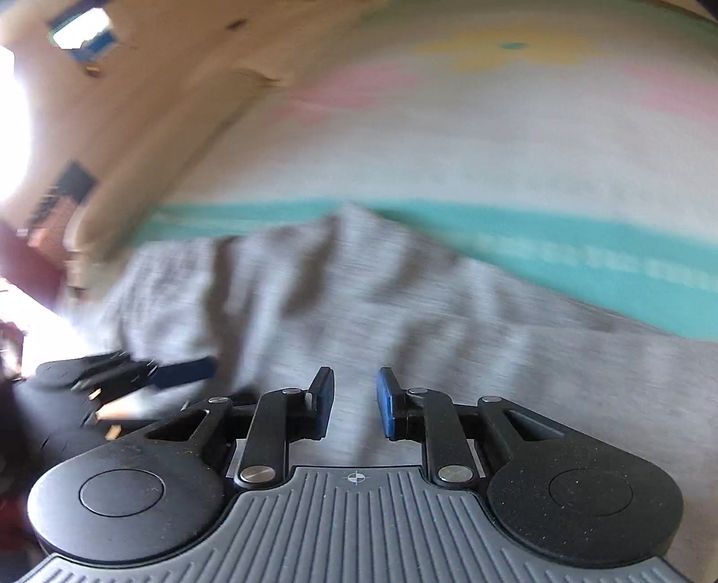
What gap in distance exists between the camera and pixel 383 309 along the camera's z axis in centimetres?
26.1

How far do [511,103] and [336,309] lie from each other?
13.69 inches

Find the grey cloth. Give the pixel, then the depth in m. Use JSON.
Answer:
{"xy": [404, 314], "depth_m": 0.252}

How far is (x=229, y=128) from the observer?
2.081 ft

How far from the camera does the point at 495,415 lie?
8.1 centimetres

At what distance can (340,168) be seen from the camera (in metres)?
0.391

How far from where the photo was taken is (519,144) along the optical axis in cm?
29.9

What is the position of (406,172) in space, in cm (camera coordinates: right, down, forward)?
(4.6, -14.6, 34.0)

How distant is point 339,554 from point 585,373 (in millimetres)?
202

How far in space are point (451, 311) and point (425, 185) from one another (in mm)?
149

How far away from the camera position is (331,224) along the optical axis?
12.75 inches

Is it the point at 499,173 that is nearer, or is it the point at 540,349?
the point at 540,349

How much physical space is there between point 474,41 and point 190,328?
695 mm

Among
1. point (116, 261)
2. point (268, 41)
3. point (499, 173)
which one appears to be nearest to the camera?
point (499, 173)

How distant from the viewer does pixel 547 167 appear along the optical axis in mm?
271

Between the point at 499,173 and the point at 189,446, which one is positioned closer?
the point at 189,446

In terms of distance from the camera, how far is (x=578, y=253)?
221mm

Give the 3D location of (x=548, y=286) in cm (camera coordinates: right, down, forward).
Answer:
(13.5, -1.6, 22.1)
